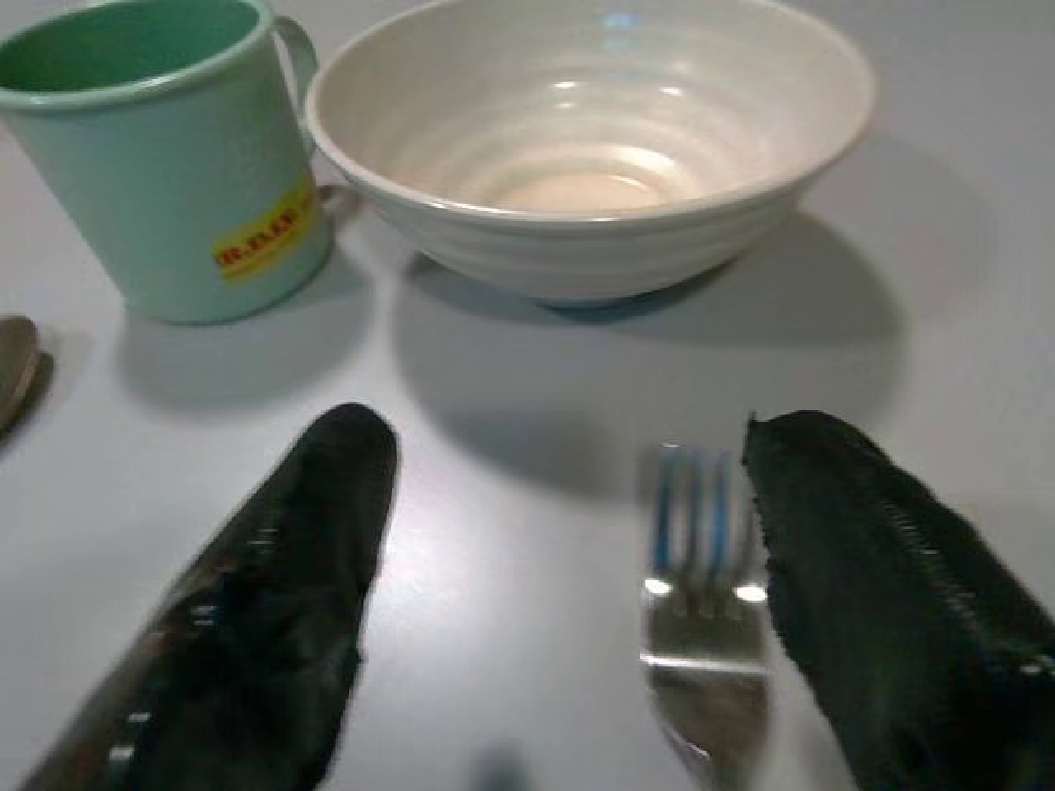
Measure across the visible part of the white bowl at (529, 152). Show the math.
Actual size: about 13.1 cm
Edges: (322, 152), (846, 152)
Size in the image = 846 - 322 = 524 px
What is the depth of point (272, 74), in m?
0.198
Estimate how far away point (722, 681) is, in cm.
13.9
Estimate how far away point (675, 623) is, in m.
0.148
